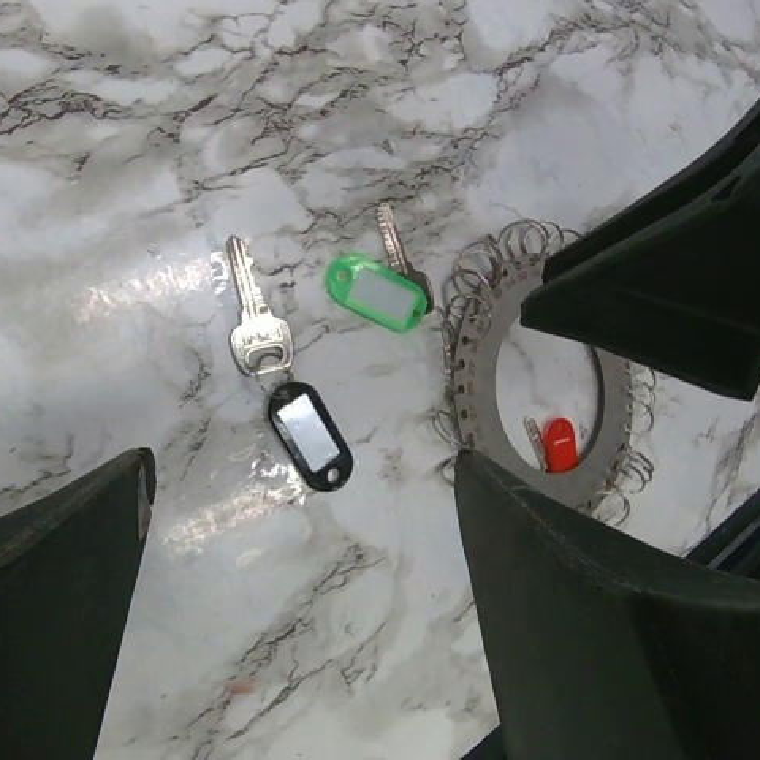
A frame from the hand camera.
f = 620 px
Question: If the robot clears objects from left to right in the image, which does it pick first, the red-tagged key at column 558, row 439 or the stiff silver key at column 263, row 341?
Answer: The stiff silver key

Question: If the camera panned right, would the red-tagged key at column 558, row 439's distance from the centre of the view grow?
Answer: No

Question: Suppose the image is rotated 180 degrees. Which of the green-tagged key at column 364, row 285 or the red-tagged key at column 558, row 439 would end up nearer the top edge?
Answer: The red-tagged key

Question: Within the frame, could more equal-width items be lined up side by side to the right of the stiff silver key at column 263, row 341 than to its left?
Answer: Yes

